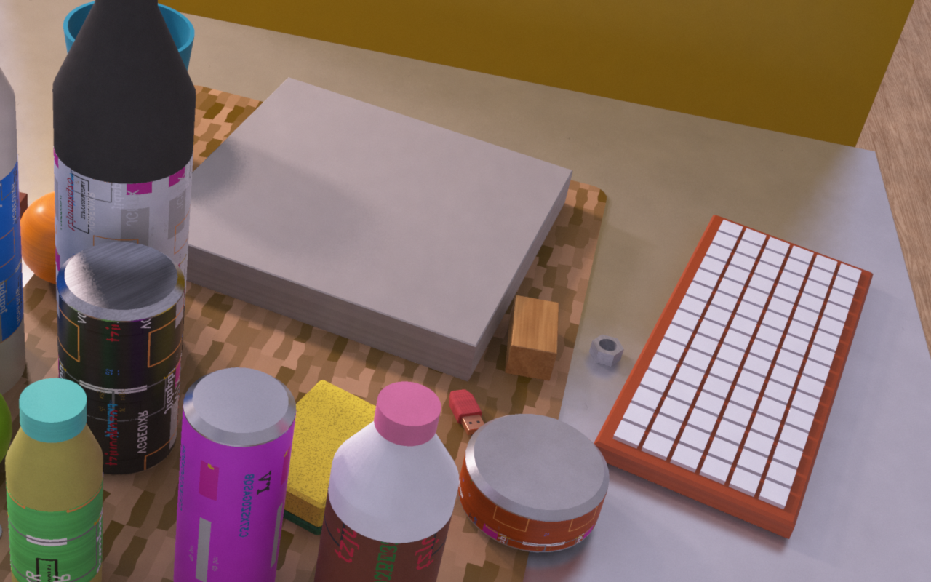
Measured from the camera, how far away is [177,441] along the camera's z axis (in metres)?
0.800

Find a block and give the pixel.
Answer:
(532, 338)

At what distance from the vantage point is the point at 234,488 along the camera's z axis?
643 millimetres

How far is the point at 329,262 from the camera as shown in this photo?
35.72 inches

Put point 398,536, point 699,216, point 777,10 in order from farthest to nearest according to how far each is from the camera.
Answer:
point 777,10, point 699,216, point 398,536

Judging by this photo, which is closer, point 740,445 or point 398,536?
point 398,536

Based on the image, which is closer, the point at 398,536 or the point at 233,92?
the point at 398,536

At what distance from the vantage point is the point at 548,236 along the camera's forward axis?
1.029m

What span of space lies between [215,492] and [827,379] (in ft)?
1.525

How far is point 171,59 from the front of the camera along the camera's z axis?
0.723 meters

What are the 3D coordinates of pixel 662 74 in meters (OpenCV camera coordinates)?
(0.189, -0.207, 1.305)

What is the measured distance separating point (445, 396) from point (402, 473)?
0.235m

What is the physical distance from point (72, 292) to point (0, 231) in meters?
0.069

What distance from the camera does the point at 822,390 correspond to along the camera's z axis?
91.6 cm

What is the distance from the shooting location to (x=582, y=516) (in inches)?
30.18

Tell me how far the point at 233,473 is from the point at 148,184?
0.619 ft

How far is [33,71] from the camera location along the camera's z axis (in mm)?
1094

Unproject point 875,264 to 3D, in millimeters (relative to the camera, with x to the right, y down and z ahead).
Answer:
(325, -21, 1080)

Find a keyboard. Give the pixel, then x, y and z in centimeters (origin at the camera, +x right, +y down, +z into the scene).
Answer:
(740, 375), at (18.4, 5.7, 91.3)
